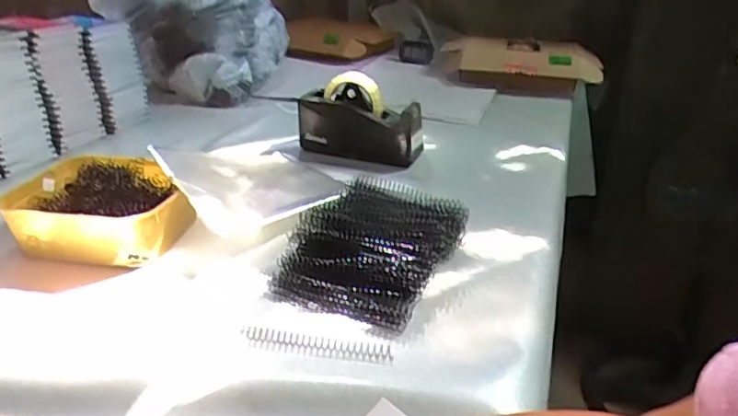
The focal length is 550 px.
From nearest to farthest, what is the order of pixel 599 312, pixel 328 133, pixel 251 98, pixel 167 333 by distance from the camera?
pixel 167 333 → pixel 328 133 → pixel 251 98 → pixel 599 312

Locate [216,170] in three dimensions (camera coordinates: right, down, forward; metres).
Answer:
(-0.212, -0.052, 0.758)

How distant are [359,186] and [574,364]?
132.1cm

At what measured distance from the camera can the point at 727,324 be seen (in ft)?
5.602

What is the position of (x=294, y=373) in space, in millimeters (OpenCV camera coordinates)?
(-69, 154, 509)

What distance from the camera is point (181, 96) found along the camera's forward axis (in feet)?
4.066

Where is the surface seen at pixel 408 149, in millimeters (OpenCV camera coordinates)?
(67, -100, 934)

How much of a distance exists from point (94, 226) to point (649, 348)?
1684 millimetres

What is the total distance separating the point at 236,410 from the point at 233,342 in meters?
0.104

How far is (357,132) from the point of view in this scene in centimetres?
93.7

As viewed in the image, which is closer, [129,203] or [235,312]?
[235,312]

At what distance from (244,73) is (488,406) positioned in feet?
3.146

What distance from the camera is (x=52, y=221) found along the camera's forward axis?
0.621 metres

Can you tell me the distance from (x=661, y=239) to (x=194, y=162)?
56.21 inches

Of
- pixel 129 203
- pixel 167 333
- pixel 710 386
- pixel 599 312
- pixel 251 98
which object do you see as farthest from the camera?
pixel 599 312

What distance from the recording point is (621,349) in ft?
5.687

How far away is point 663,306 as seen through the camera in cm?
166.8

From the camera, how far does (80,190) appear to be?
2.174ft

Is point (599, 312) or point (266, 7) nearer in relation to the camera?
point (266, 7)

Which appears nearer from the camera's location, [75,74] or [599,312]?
[75,74]

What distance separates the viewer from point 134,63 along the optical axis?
1056mm

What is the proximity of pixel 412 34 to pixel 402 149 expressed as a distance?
80.4 centimetres

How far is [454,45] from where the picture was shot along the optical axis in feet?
4.959
